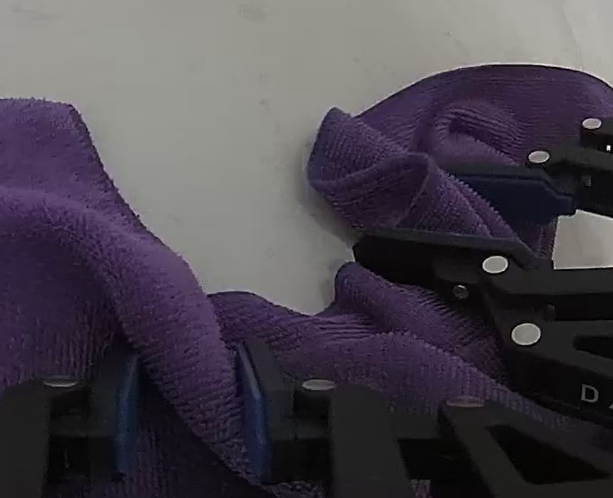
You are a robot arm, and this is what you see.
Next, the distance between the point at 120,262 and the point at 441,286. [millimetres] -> 87 mm
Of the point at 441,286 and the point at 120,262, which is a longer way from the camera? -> the point at 441,286
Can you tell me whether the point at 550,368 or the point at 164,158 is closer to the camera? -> the point at 550,368
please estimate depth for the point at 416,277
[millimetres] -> 187 mm
